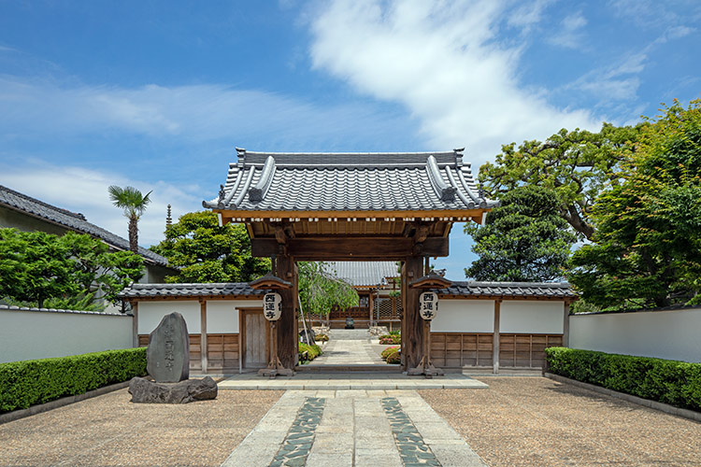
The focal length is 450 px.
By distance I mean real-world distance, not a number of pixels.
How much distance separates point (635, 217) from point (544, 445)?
177 inches

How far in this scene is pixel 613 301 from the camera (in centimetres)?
904

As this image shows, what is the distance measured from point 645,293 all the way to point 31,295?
13.5 metres

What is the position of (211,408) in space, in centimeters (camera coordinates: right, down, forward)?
(-226, 285, 725)

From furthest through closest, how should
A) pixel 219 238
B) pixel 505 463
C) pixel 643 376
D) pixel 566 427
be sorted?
pixel 219 238, pixel 643 376, pixel 566 427, pixel 505 463

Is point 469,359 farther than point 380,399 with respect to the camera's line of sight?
Yes

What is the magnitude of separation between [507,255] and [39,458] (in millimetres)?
13853

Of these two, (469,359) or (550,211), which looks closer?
(469,359)

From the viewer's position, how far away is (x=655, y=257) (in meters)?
8.77

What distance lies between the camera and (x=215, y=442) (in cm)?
527

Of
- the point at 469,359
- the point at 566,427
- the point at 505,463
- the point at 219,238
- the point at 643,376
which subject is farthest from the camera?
the point at 219,238

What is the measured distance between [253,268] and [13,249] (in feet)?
25.9

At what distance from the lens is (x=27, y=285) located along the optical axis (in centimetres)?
1034

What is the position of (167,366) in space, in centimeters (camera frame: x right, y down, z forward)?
(-330, 240, 805)

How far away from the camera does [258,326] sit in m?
11.1

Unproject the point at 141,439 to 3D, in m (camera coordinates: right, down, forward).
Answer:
(-2.54, 2.51, 5.43)

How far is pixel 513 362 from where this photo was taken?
11008 millimetres

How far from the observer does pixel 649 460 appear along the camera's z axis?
464 centimetres

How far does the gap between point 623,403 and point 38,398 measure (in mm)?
9706

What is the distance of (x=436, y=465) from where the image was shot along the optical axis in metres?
4.38

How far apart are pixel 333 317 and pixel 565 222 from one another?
19217 mm

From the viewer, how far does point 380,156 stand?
1238 cm
